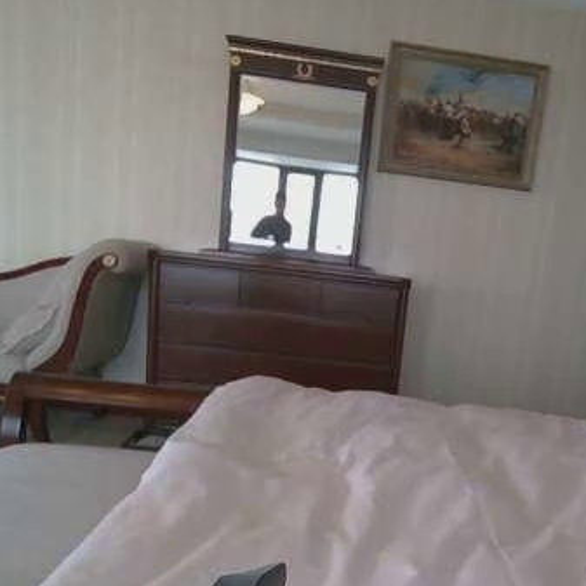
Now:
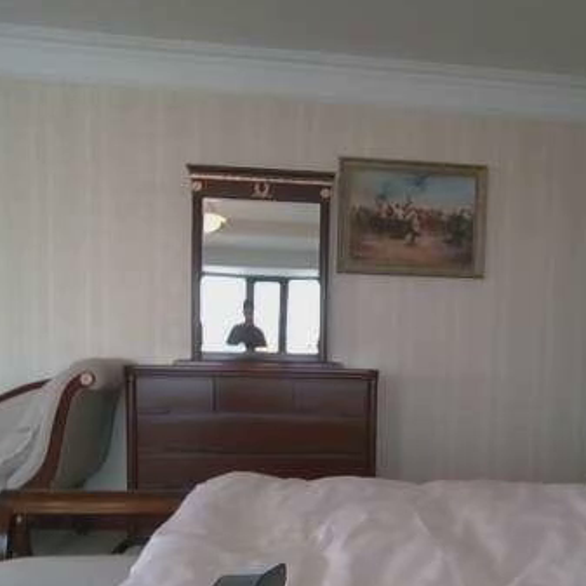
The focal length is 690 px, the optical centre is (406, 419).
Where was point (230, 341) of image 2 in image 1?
[259, 234]
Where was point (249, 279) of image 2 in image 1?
[283, 168]
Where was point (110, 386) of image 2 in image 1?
[133, 270]
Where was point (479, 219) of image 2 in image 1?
[533, 125]
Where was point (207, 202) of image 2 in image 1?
[245, 80]
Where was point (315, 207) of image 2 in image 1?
[360, 96]
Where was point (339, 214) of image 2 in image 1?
[385, 106]
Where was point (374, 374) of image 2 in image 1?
[406, 283]
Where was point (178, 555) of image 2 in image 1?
[191, 467]
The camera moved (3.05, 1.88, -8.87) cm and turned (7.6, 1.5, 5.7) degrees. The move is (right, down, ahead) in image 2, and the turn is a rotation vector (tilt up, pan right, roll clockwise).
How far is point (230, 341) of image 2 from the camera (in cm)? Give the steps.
Same point in image 1: (259, 234)
Lens distortion: small
Corrected for the turn = (259, 234) rotated by (-7.6, -1.5, -5.7) degrees = (231, 344)
Parallax in y = 344 − 341 = 3 px, too small to triangulate
Estimated depth ≈ 360.0 cm
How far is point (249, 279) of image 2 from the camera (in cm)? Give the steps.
Same point in image 1: (283, 168)
Lens distortion: small
Corrected for the turn = (283, 168) rotated by (-7.6, -1.5, -5.7) degrees = (250, 280)
Parallax in x = 250 − 249 = 1 px, too small to triangulate
Estimated depth ≈ 358.9 cm
